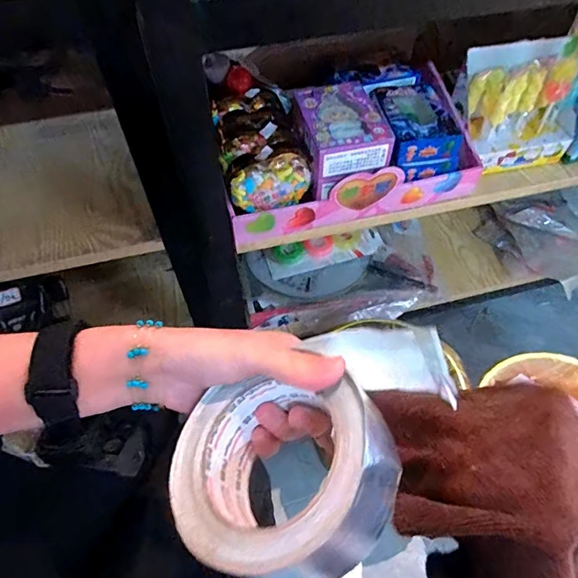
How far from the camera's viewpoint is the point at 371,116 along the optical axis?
1.613ft

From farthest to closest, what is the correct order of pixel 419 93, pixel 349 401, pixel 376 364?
pixel 419 93, pixel 376 364, pixel 349 401

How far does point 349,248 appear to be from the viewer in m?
0.801

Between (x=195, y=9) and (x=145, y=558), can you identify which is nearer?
(x=195, y=9)

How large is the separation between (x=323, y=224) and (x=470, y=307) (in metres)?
0.556

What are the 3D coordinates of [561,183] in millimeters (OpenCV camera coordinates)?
(378, -146, 608)

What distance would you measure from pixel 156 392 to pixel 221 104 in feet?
1.309

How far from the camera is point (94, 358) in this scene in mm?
254

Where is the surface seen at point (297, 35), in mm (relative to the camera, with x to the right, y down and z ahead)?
(7, -204, 353)

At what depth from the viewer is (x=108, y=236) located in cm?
55.2

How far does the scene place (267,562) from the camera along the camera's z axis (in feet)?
0.614

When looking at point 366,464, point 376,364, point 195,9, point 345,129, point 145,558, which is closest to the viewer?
point 366,464

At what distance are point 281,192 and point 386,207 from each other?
14.1 centimetres

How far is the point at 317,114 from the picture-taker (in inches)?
19.59

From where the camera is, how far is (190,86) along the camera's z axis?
14.84 inches

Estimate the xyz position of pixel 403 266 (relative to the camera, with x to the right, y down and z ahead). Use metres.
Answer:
(0.205, -0.041, 0.786)

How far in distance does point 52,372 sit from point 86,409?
31 millimetres

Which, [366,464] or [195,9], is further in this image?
[195,9]

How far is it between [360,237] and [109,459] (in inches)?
24.57

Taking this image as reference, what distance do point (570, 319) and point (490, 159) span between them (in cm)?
55.0

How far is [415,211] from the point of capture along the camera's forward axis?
1.901 feet

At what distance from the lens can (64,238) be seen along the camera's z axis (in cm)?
56.5
